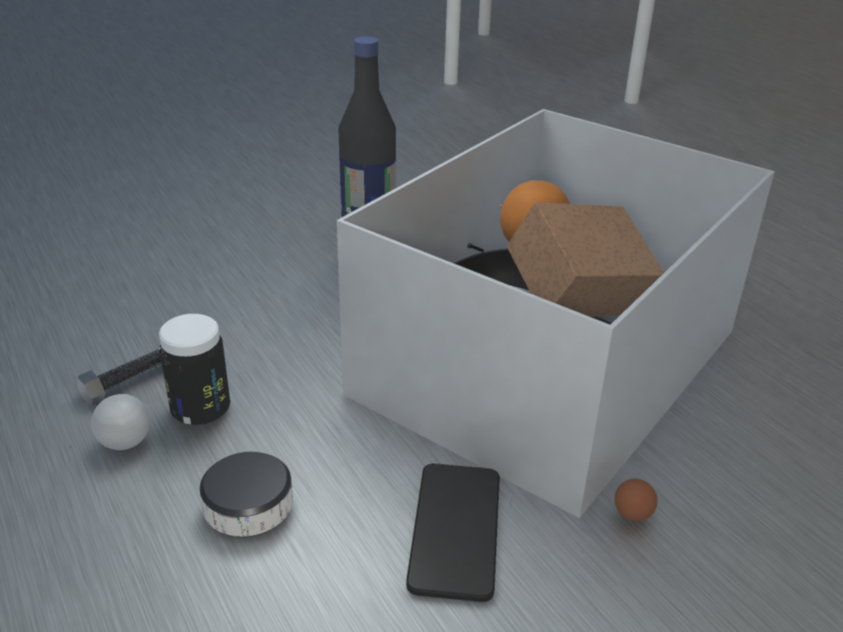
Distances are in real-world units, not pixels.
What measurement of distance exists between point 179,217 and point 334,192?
0.25 meters

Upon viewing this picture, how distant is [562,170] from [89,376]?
635mm

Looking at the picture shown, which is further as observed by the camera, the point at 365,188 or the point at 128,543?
the point at 365,188

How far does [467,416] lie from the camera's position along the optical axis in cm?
87.0

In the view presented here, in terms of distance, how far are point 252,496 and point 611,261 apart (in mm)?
407

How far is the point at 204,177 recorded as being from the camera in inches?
56.95

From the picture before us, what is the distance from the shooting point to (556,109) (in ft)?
5.72

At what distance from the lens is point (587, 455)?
79.2 centimetres

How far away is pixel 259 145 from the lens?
1563 millimetres

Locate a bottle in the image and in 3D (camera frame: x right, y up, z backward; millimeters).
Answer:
[365,135], at (-71, 232, -1119)

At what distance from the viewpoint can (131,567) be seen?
77.5cm

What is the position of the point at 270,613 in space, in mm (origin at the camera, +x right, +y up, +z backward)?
(-128, -251, -737)

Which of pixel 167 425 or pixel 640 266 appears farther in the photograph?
pixel 167 425

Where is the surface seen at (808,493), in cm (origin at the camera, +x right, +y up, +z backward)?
(38.6, -17.7, -86.9)

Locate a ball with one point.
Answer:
[120,421]

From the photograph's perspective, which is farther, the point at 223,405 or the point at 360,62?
the point at 360,62

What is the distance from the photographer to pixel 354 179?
115.5 centimetres

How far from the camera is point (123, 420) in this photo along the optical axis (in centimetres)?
86.7

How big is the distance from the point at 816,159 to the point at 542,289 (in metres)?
0.96
